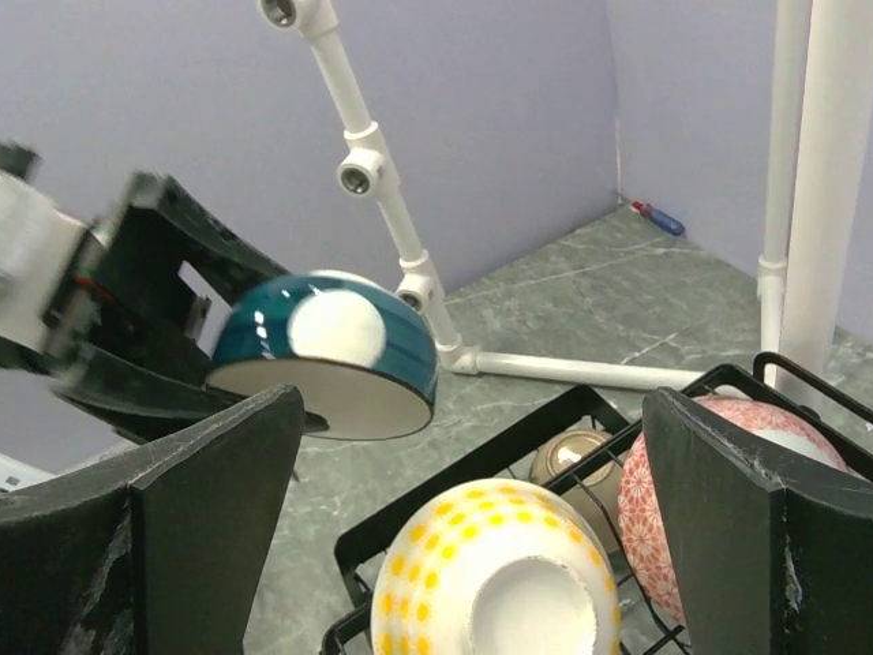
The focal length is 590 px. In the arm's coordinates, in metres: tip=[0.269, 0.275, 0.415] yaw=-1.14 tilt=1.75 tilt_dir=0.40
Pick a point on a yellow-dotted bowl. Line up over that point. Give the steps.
Yellow-dotted bowl: pixel (494, 583)
Going straight down, the gripper lands at: (551, 629)
Offset right in the image ≈ -0.020 m
Offset up in the image ≈ 0.011 m
Image right, in the arm's axes = (cos(yaw), sin(yaw)) = (cos(-1.14), sin(-1.14)) = (0.418, -0.909)
Image up, in the arm's axes = (-sin(yaw), cos(yaw)) = (0.909, 0.418)
Move = offset right × image right + offset up × image up = -0.020 × (0.418, -0.909) + 0.011 × (0.909, 0.418) = (0.002, 0.023) m
New position = tip + move = (0.269, 0.275) + (0.002, 0.023) = (0.271, 0.298) m
Length of the move = √(0.002² + 0.023²) = 0.023 m
Lined up to begin with (within 0.02 m)? 0.023 ≥ 0.02, so no
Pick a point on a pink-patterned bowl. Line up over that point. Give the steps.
Pink-patterned bowl: pixel (643, 553)
Going straight down, the gripper lands at: (551, 629)
Offset right in the image ≈ 0.041 m
Offset up in the image ≈ 0.038 m
Image right, in the arm's axes = (cos(yaw), sin(yaw)) = (cos(-1.14), sin(-1.14)) = (0.418, -0.909)
Image up, in the arm's axes = (-sin(yaw), cos(yaw)) = (0.909, 0.418)
Move = offset right × image right + offset up × image up = 0.041 × (0.418, -0.909) + 0.038 × (0.909, 0.418) = (0.052, -0.021) m
New position = tip + move = (0.269, 0.275) + (0.052, -0.021) = (0.321, 0.254) m
Length of the move = √(0.052² + (-0.021)²) = 0.056 m
Lined up to begin with (within 0.02 m)? 0.056 ≥ 0.02, so no
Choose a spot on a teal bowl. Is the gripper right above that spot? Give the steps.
Teal bowl: pixel (321, 333)
Going straight down, the gripper lands at: (551, 629)
Offset right in the image ≈ -0.082 m
Offset up in the image ≈ 0.093 m
Image right, in the arm's axes = (cos(yaw), sin(yaw)) = (cos(-1.14), sin(-1.14)) = (0.418, -0.909)
Image up, in the arm's axes = (-sin(yaw), cos(yaw)) = (0.909, 0.418)
Move = offset right × image right + offset up × image up = -0.082 × (0.418, -0.909) + 0.093 × (0.909, 0.418) = (0.050, 0.113) m
New position = tip + move = (0.269, 0.275) + (0.050, 0.113) = (0.319, 0.388) m
Length of the move = √(0.050² + 0.113²) = 0.124 m
Lined up (within 0.02 m)? 0.124 ≥ 0.02, so no
